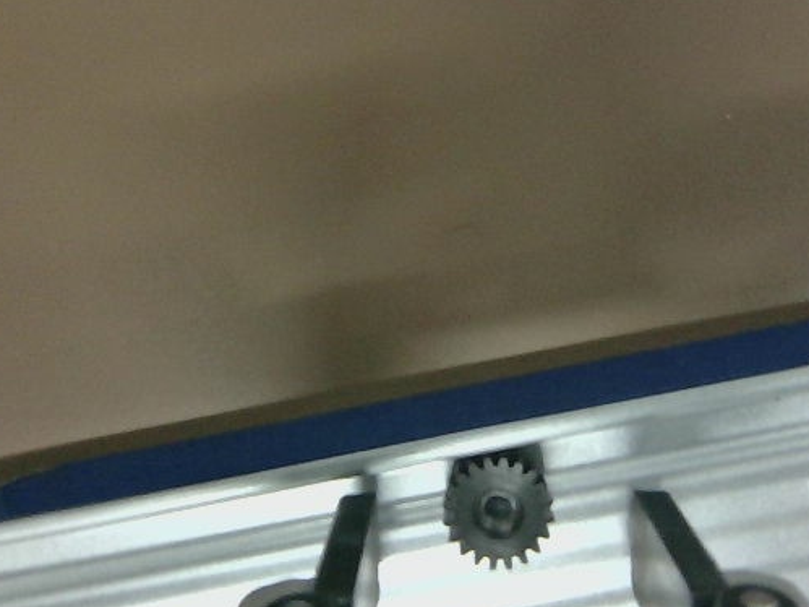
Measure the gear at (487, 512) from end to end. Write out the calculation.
Actual size: about 2.0 cm
Edges: (445, 512), (552, 512)
Size in the image = 552 - 445 = 107 px
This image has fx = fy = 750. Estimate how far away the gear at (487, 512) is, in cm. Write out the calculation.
Distance from the camera = focal length * actual size / size in the image = 750 * 2.0 / 107 = 14.0 cm
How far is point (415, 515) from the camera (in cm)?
15.8
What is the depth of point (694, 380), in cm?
15.6
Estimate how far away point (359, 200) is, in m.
0.153
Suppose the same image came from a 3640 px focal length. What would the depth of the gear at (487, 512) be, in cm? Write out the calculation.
Distance from the camera = focal length * actual size / size in the image = 3640 * 2.0 / 107 = 68.0 cm
